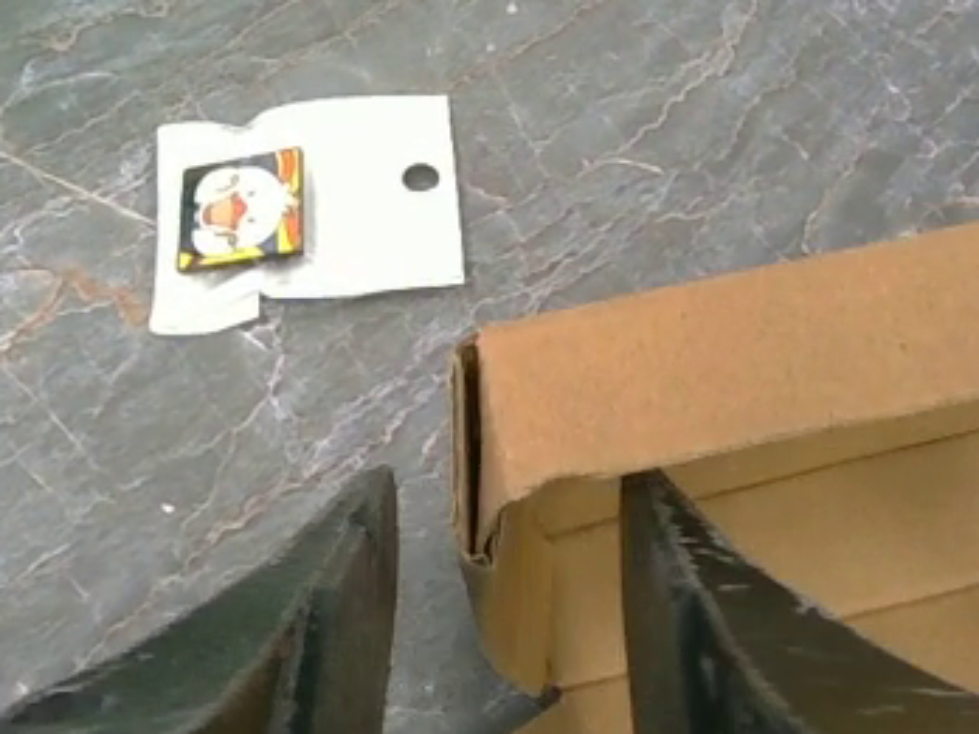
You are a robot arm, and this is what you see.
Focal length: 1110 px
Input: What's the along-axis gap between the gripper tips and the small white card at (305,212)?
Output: 86 mm
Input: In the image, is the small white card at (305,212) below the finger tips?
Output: no
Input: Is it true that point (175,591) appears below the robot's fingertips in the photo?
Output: yes
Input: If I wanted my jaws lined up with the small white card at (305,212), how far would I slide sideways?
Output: 42 mm to the left
